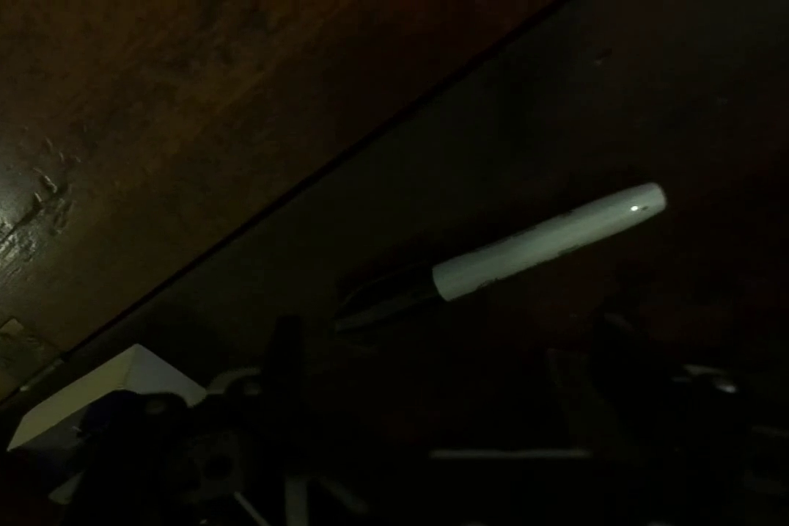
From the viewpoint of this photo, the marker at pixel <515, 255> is 8.1 inches away.
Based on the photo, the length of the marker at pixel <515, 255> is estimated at 5.4 inches.
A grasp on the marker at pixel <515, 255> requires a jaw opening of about 0.6 inches.
